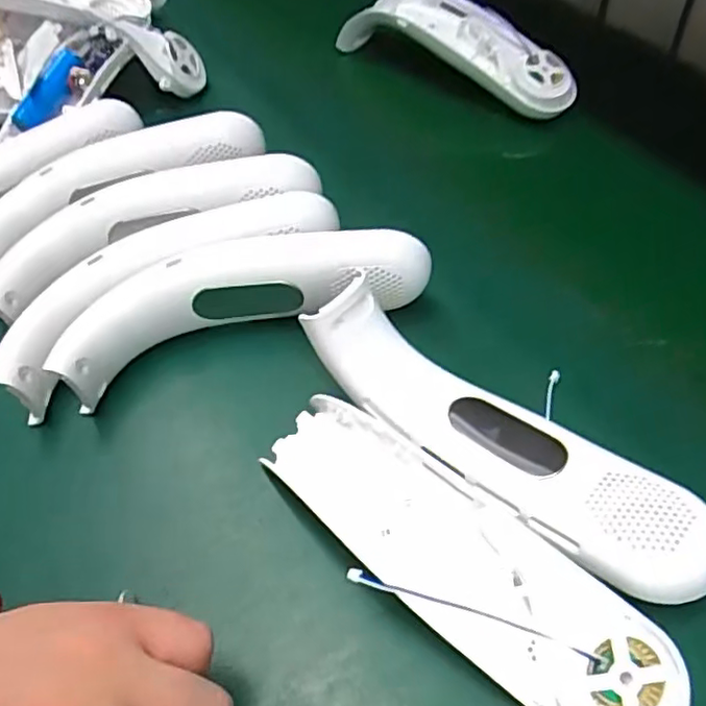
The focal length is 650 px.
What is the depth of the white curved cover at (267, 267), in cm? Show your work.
Endpoints: (46, 369), (423, 242)
True size ≈ 21.3 cm
Size in the image = √((423 − 46)² + (369 − 242)²) = 398 px
Depth = focal length × true size / size in the image = 650 × 21.3 / 398 = 34.8 cm
